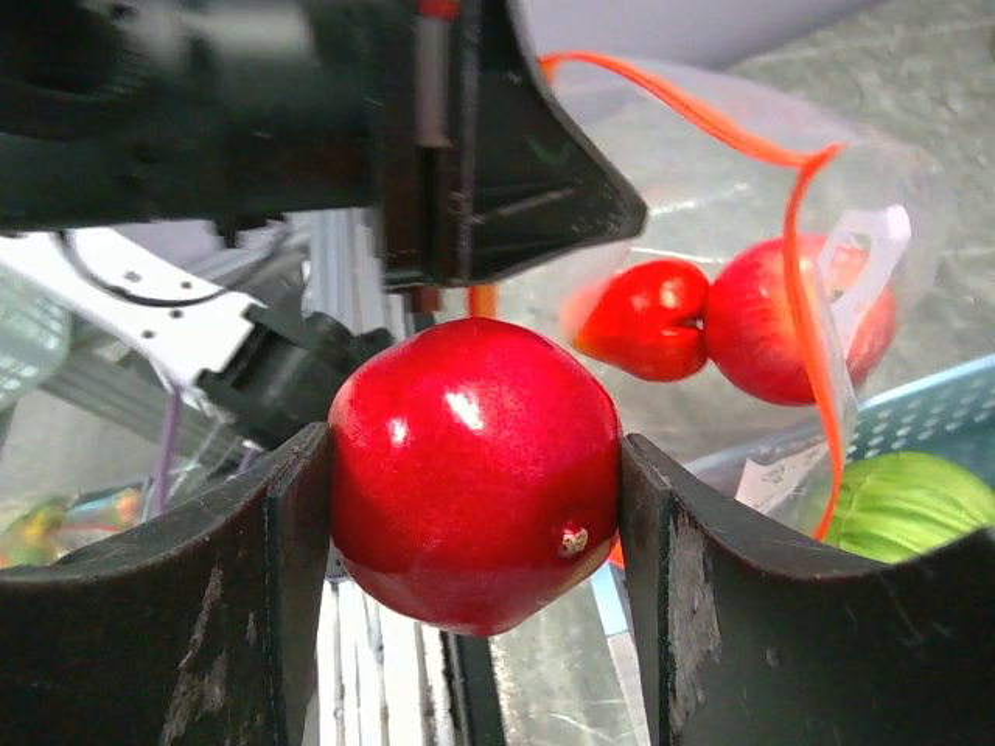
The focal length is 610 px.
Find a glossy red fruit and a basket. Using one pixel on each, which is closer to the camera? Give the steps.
Glossy red fruit: at (641, 330), depth ≈ 30.1 cm
Basket: at (36, 325), depth ≈ 62.2 cm
Depths: 30.1 < 62.2
Closer: glossy red fruit
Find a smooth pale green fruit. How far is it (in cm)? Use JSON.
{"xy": [907, 504], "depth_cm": 25.7}
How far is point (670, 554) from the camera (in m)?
0.096
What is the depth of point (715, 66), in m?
0.580
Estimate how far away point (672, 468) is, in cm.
11.3
